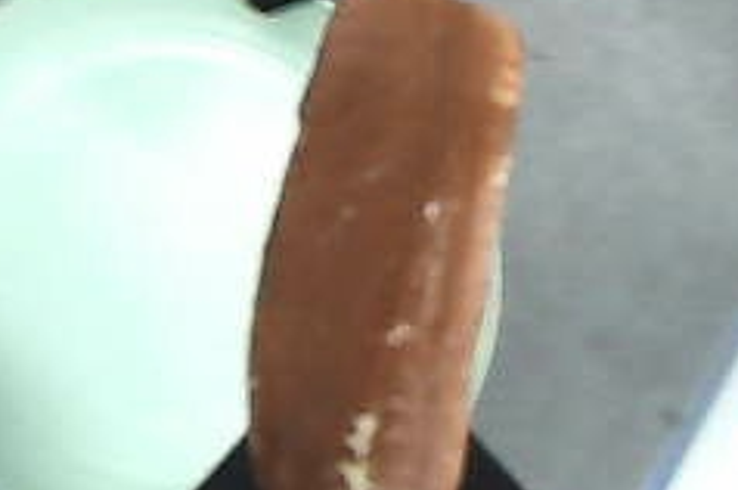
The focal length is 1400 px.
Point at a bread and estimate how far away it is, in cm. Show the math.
Pixel: (386, 224)
Endpoints: (254, 380), (468, 413)
Size in the image = √((468 − 254)² + (413 − 380)²) = 217 px
Real size ≈ 1.5 cm
Depth = focal length × real size ÷ size in the image = 1400 × 1.5 ÷ 217 = 9.7 cm
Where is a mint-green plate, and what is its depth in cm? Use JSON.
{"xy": [82, 156], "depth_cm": 49.3}
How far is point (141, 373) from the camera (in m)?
0.449
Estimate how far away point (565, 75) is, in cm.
59.9
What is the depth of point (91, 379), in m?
0.443
